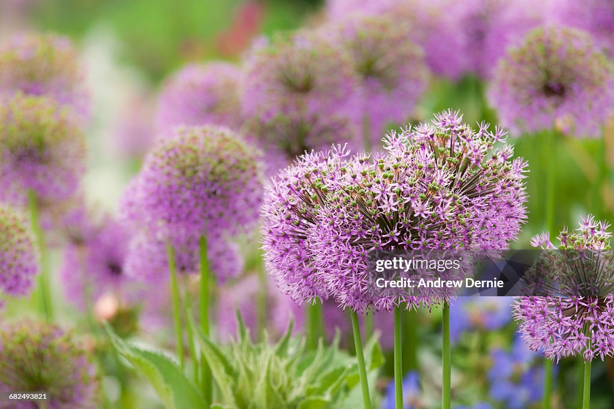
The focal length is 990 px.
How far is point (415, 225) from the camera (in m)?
0.65
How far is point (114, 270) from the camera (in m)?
1.09
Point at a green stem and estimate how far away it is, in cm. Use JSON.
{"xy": [205, 314], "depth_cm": 85.2}
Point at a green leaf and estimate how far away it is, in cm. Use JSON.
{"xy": [216, 364], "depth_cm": 80.2}
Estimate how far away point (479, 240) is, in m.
0.66
